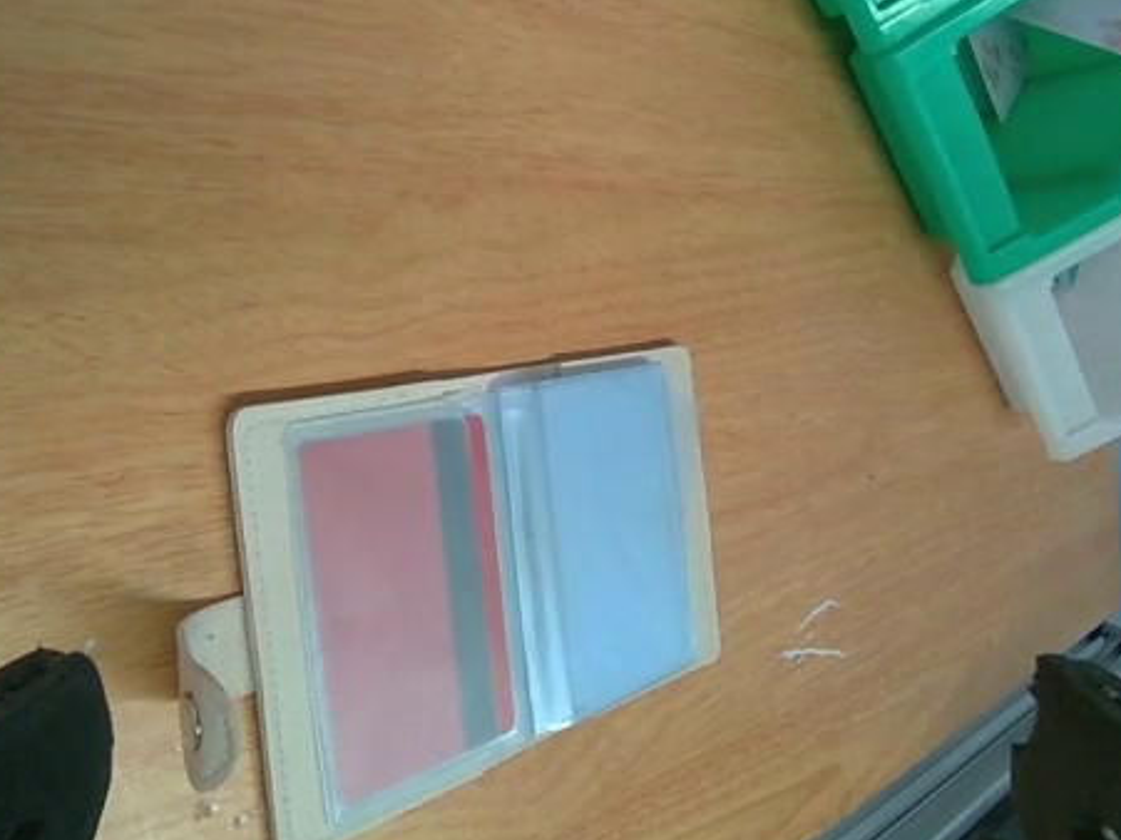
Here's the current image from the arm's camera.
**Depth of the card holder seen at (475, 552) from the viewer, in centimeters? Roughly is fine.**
Measured from the camera, the card holder seen at (475, 552) is 25 cm away.

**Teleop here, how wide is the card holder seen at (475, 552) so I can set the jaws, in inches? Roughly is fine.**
Measured across, the card holder seen at (475, 552) comes to 4 in.

